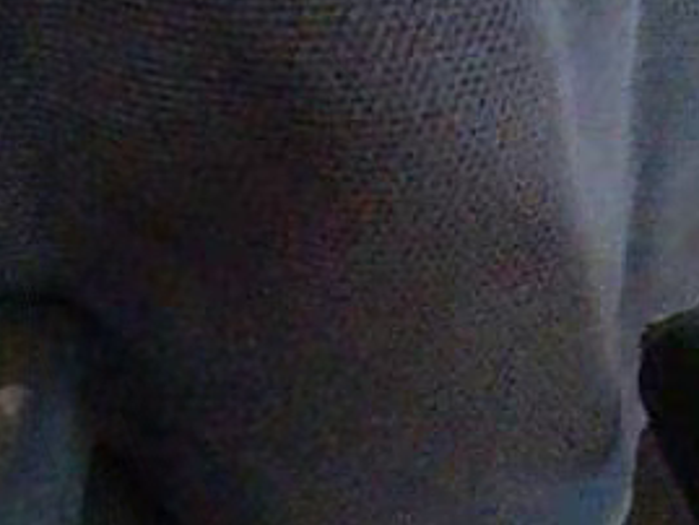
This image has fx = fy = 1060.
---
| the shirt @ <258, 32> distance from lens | 3 inches |
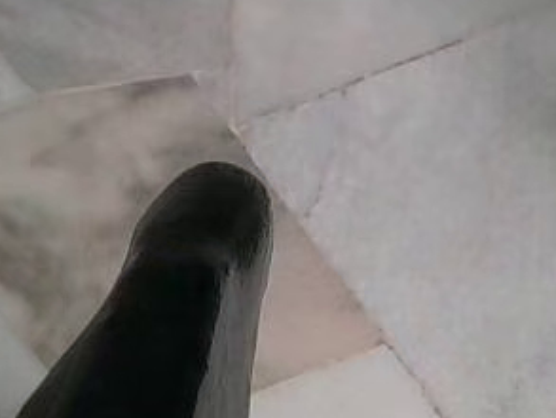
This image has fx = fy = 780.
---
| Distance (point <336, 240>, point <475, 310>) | 5 inches |
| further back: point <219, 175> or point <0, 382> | Point <0, 382> |
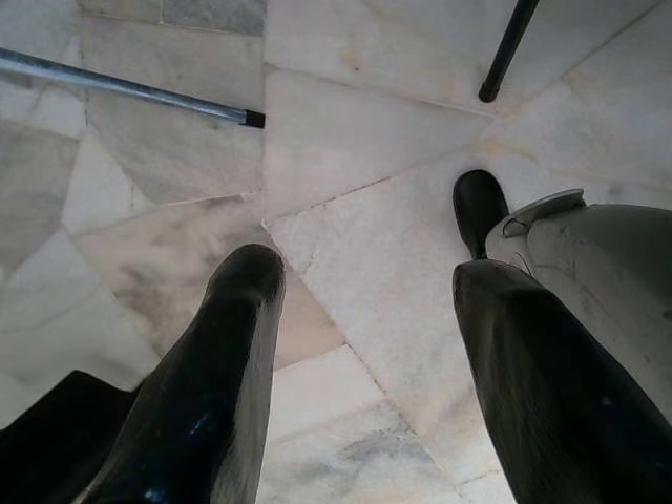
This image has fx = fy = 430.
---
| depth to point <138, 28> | 26 inches |
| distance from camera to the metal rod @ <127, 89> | 20 inches |
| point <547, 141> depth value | 23 inches |
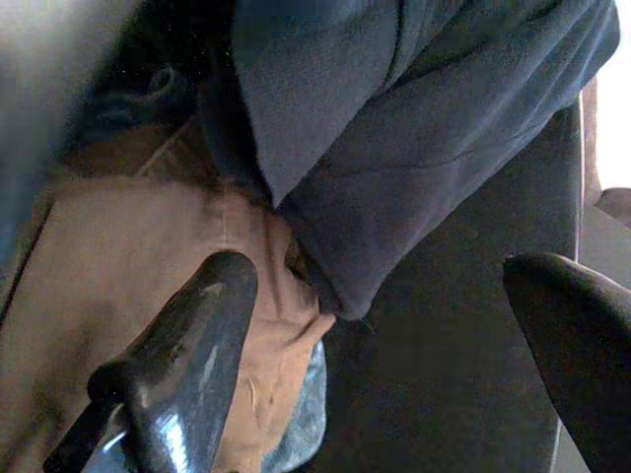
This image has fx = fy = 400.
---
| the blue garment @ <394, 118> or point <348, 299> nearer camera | The blue garment @ <394, 118> |
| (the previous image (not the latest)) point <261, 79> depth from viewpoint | 25 inches |
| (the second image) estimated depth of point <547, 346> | 25 inches |
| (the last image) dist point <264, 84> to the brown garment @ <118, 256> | 3 inches |
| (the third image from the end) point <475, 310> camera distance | 25 inches |
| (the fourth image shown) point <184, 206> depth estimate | 5 inches |
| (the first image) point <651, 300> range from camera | 5 inches |
